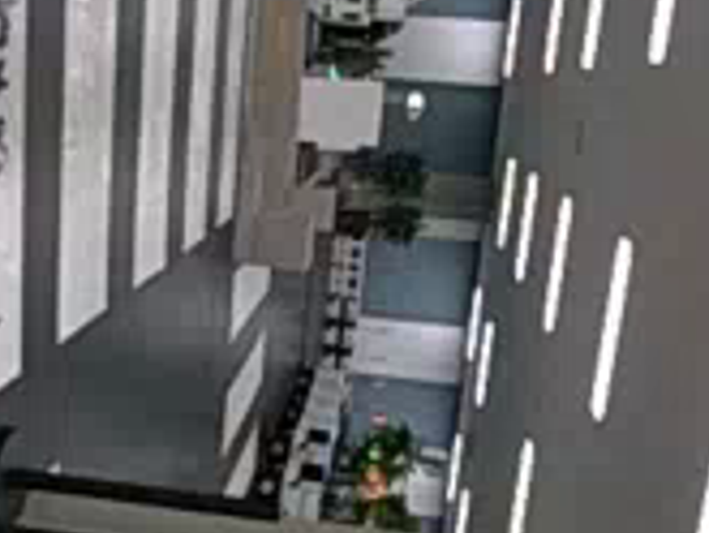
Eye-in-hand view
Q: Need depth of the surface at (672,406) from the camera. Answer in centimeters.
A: 516.9 cm
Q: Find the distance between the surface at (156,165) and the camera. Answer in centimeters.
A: 430.3 cm
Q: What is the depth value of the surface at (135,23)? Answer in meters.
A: 3.775 m
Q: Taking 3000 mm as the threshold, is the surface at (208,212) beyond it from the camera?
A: Yes
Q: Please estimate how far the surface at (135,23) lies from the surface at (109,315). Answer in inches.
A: 47.6 in
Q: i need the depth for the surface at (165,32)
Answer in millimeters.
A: 4242 mm
